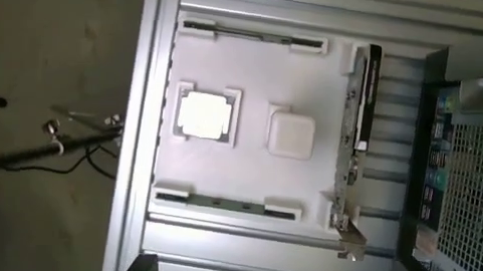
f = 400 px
Set the gripper width for the small white block at (290, 140): how wide is it?
A. 0.069 m
B. 0.045 m
C. 0.029 m
C.
Tell me the distance from the viewpoint to the small white block at (290, 140).
A. 0.129 m
B. 0.091 m
C. 0.258 m
D. 0.182 m
C.
